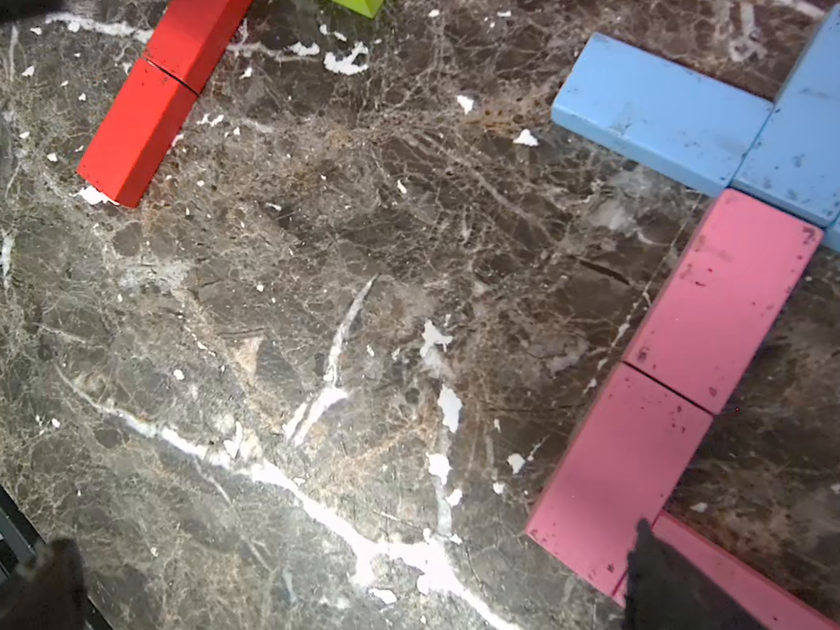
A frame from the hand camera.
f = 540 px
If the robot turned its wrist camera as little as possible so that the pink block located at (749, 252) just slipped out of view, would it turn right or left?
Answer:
Left.
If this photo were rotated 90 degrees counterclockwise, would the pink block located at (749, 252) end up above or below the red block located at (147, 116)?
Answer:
Above.
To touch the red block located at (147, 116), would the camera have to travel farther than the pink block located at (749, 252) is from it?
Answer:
Yes.
